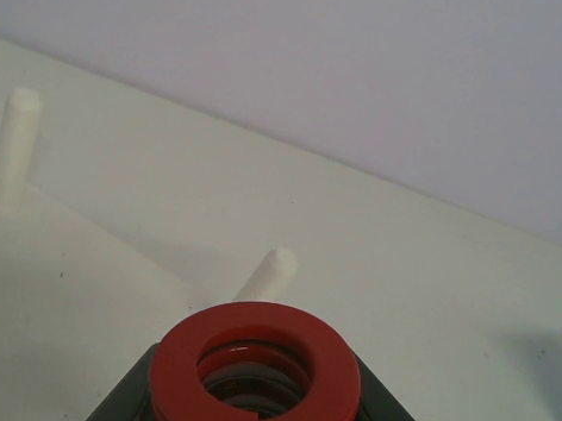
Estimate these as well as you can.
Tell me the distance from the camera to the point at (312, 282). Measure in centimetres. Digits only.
30.2

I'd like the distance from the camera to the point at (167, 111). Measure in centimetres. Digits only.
36.6

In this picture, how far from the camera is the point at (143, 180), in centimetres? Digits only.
29.0

